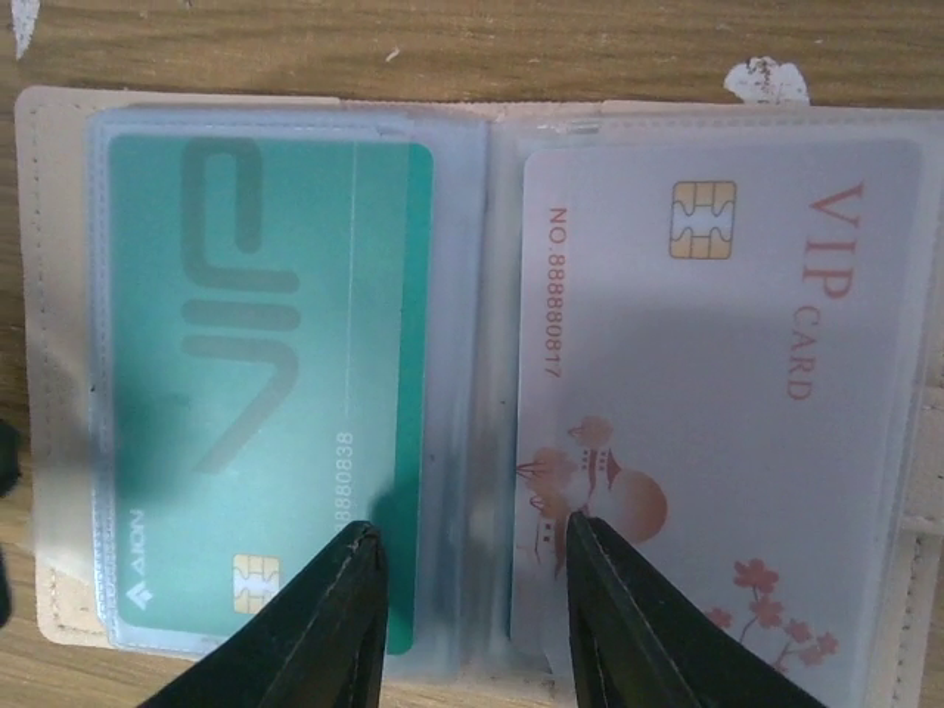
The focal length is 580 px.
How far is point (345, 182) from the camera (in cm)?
9.1
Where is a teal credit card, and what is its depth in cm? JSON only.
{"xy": [260, 266], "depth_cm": 9.4}
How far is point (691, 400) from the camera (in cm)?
8.8
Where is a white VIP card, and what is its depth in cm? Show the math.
Pixel: (723, 295)
Edges: (520, 413), (906, 425)
Size in the image = sqrt((906 - 520)^2 + (425 - 413)^2) = 386 px
Physical size: about 5.6 cm
Depth = focal length * physical size / size in the image = 580 * 5.6 / 386 = 8.4 cm
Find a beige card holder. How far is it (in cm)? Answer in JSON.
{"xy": [50, 114], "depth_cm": 10.7}
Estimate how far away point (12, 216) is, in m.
0.11
